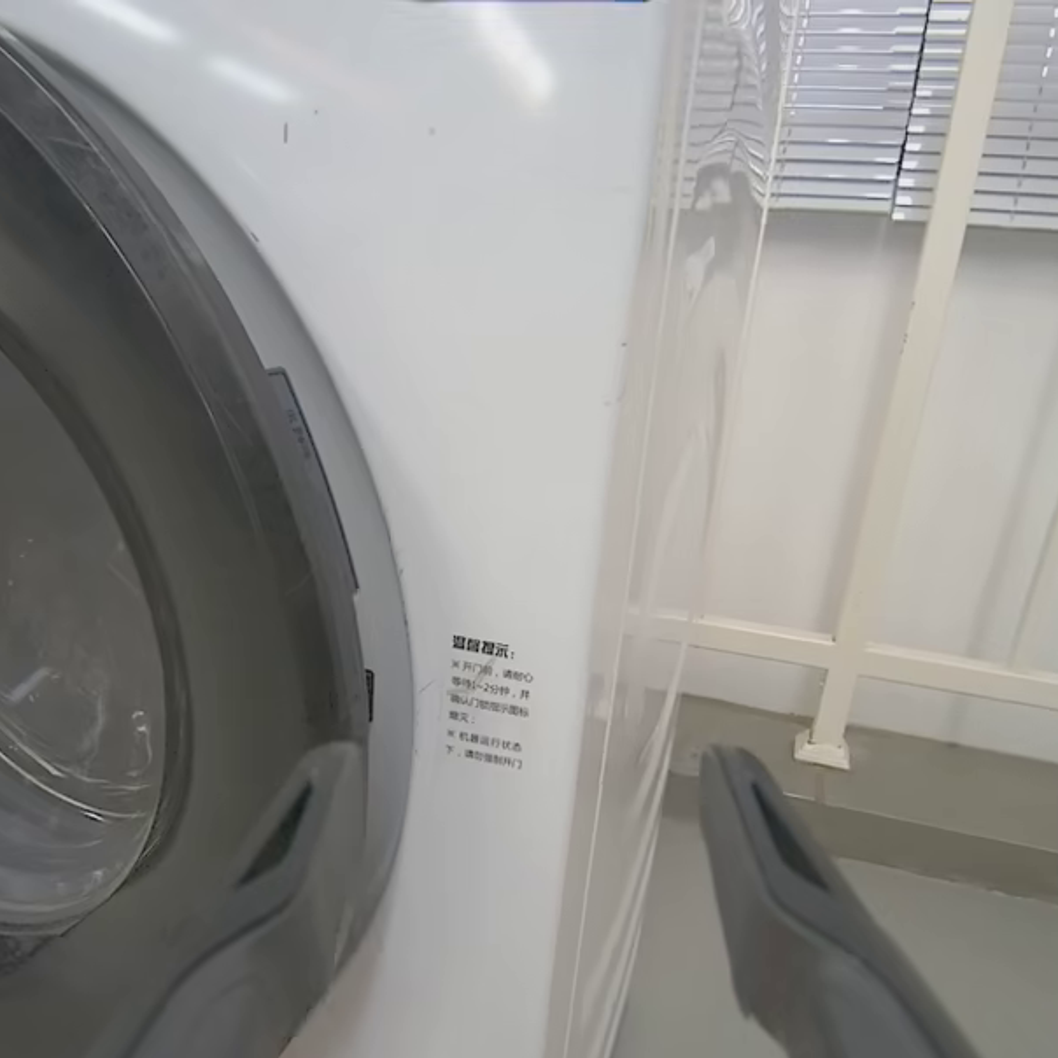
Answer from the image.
the warning sticker measured width:
32 millimetres
nearer item, the railing vs the warning sticker:
The warning sticker
